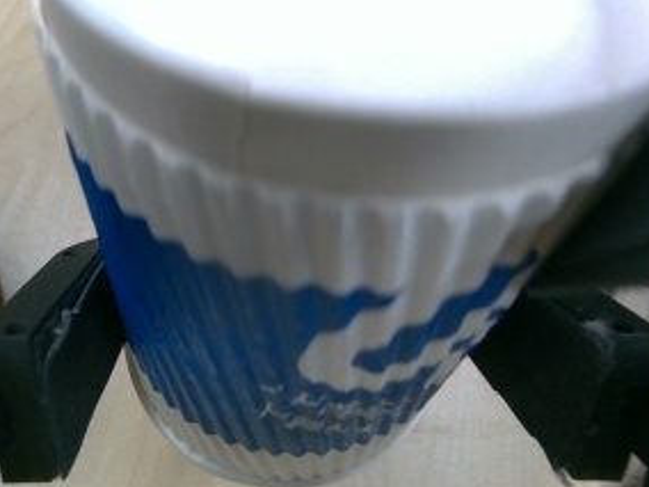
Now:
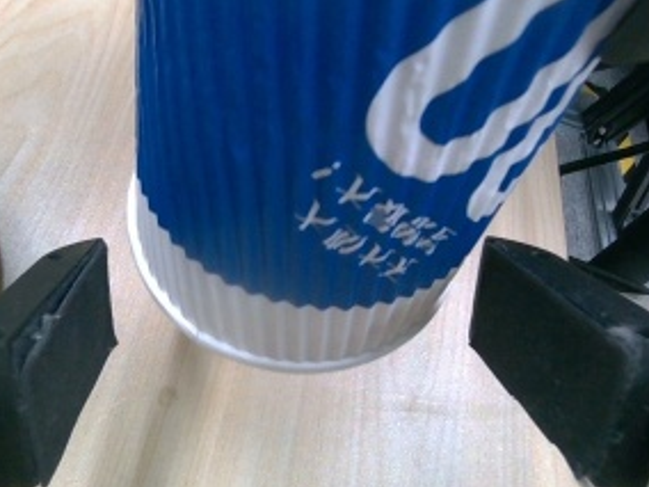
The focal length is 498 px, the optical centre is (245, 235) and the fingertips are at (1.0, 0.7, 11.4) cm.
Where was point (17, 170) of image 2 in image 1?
[14, 207]
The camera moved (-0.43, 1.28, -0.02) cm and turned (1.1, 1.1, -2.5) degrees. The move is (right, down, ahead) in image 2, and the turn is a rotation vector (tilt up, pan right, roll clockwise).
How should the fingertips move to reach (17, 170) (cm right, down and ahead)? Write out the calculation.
Match in image 1: (14, 207)
Lens distortion: small
Without the rotation = (14, 207) rotated by (-1.1, -1.1, 2.5) degrees = (4, 206)
Parallax in y = 206 - 170 = 36 px
Pixels from centre = 206 - 235 = -29 px
Depth = (focal length * move down - pixels from centre * move ahead) / parallax = (498 * 1.28 - (-29) * (-0.02)) / 36 = (637.44 - 0.58) / 36 = 636.86 / 36 = 17.7 cm
Right of the camera = (x - centre x) * depth / focal length = (17 - 245) * 17.7 / 498 = -8.1 cm
Down from the camera = (y - centre y) * depth / focal length = (170 - 235) * 17.7 / 498 = -2.3 cm
Offset = (right, down, depth) - fingertips = (-8.1, -2.3, 17.7) - (1.0, 0.7, 11.4) = (-9.1, -3.0, 6.3) cm
Would the fingertips close on that exact spot? no
